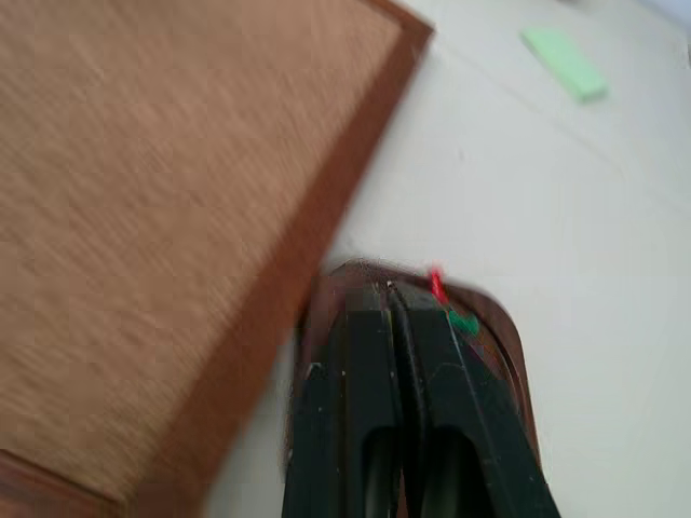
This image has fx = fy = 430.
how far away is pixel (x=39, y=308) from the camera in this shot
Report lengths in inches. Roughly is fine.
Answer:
4
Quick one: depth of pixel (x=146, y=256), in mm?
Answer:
113
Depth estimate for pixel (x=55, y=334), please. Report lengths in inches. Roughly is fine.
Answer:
4
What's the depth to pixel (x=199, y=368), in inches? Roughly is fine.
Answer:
4
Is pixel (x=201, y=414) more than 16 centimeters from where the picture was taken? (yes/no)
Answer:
No.
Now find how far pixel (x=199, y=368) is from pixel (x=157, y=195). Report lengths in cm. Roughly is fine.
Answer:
5
